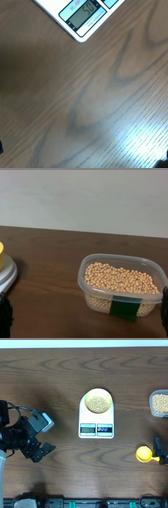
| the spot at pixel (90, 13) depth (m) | 0.30 |
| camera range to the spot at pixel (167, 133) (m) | 0.32 |
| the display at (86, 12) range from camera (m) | 0.30 |
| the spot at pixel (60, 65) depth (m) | 0.31 |
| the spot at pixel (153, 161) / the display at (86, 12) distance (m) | 0.28 |
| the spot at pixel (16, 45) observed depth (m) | 0.30 |
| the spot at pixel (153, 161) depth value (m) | 0.31 |
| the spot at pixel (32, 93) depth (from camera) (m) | 0.30 |
